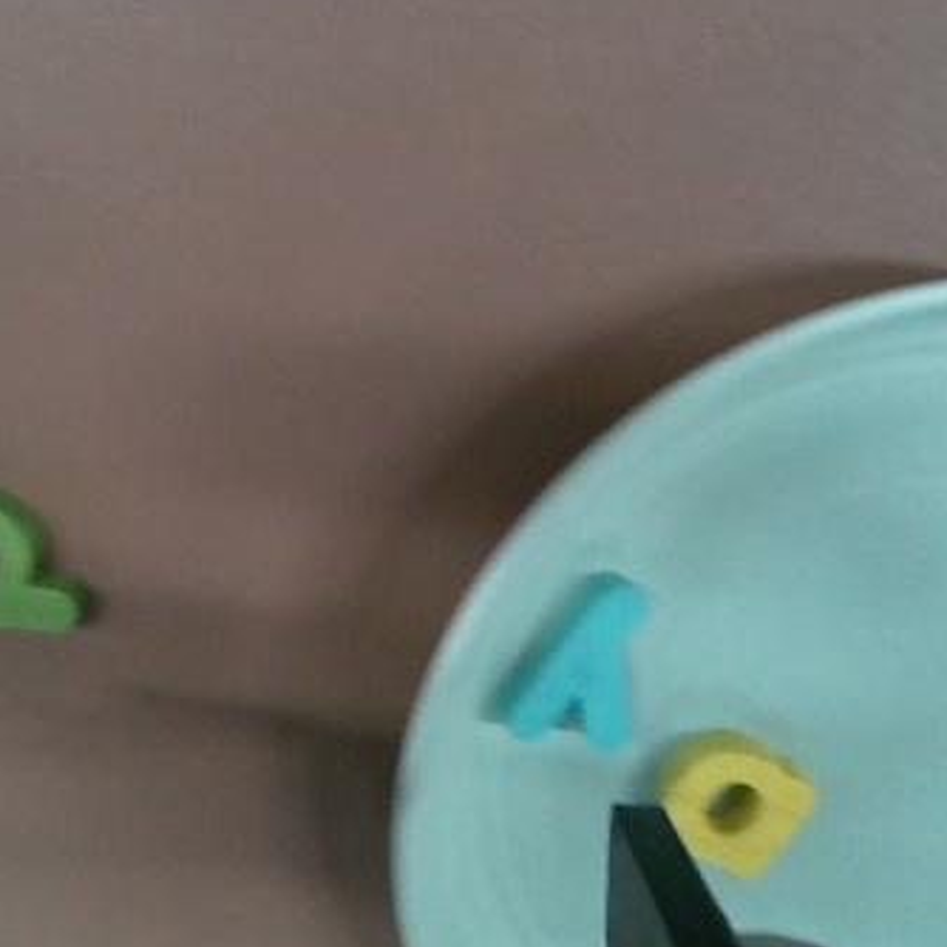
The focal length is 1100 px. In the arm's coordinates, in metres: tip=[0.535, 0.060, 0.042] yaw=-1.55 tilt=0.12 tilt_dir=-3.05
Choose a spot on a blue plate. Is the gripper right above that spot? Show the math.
Blue plate: at (942, 537)
Spot straight below the gripper: (305, 683)
Error right in the picture ≈ 0.117 m
Error up in the picture ≈ 0.030 m
Picture right, in the arm's axes = (cos(yaw), sin(yaw)) = (cos(-1.55), sin(-1.55)) = (0.021, -1.000)
Picture up, in the arm's axes = (-sin(yaw), cos(yaw)) = (1.000, 0.021)
Move = error right × picture right + error up × picture up = 0.117 × (0.021, -1.000) + 0.030 × (1.000, 0.021) = (0.032, -0.116) m
New position = tip + move = (0.535, 0.060) + (0.032, -0.116) = (0.567, -0.056) m
Length of the move = √(0.032² + (-0.116)²) = 0.120 m
Lined up (within 0.02 m)? 0.120 ≥ 0.02, so no
